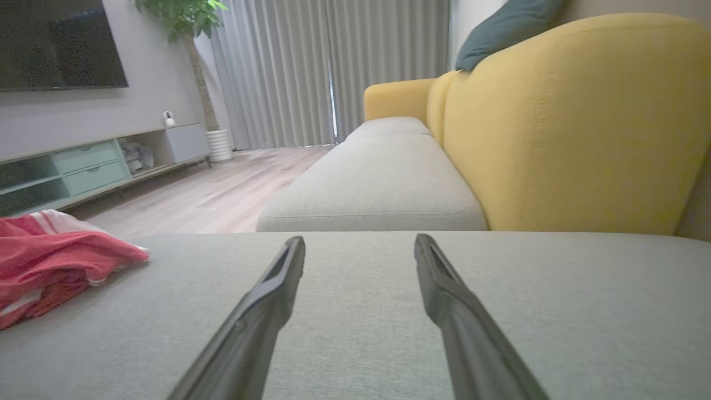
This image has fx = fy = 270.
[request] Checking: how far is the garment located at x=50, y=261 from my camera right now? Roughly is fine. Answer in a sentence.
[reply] The camera is 31 centimeters from the garment located at x=50, y=261.
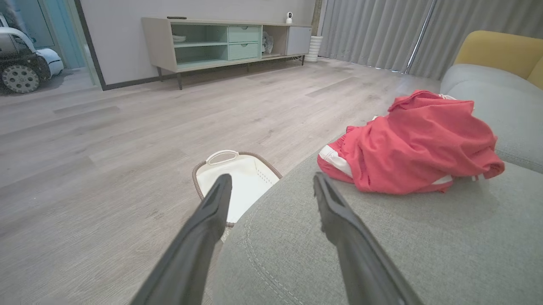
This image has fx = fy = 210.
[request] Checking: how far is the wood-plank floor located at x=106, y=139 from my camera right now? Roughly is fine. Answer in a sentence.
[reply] The camera is 104 centimeters from the wood-plank floor located at x=106, y=139.
